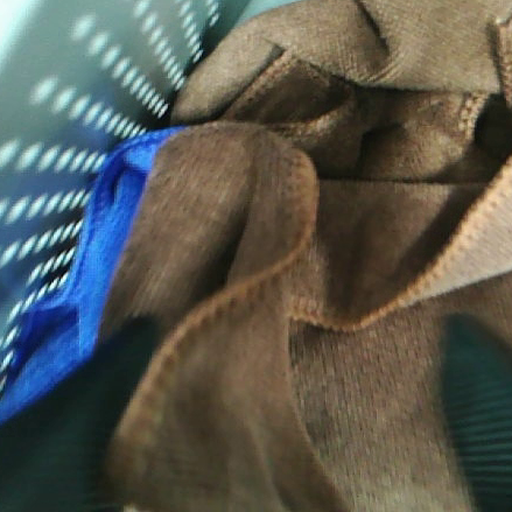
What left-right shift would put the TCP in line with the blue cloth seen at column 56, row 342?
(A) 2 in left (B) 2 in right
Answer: A
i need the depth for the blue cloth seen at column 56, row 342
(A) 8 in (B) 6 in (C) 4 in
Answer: B
